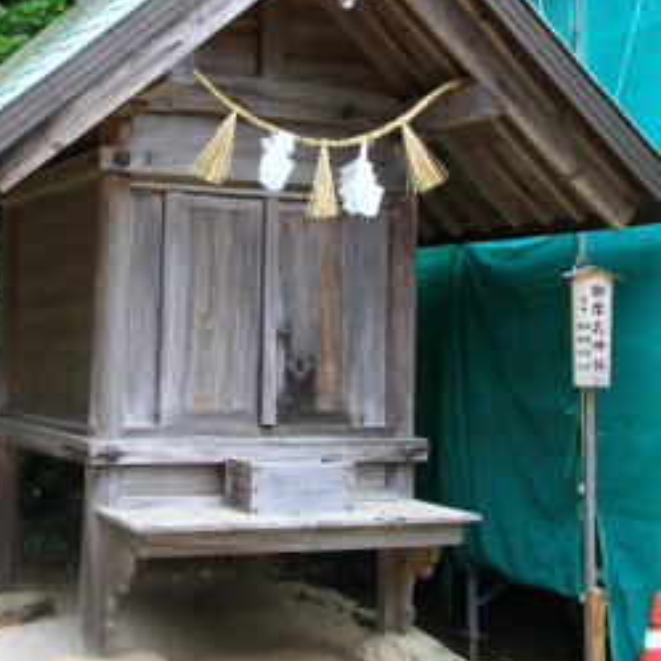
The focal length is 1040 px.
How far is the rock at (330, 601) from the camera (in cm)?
627.7
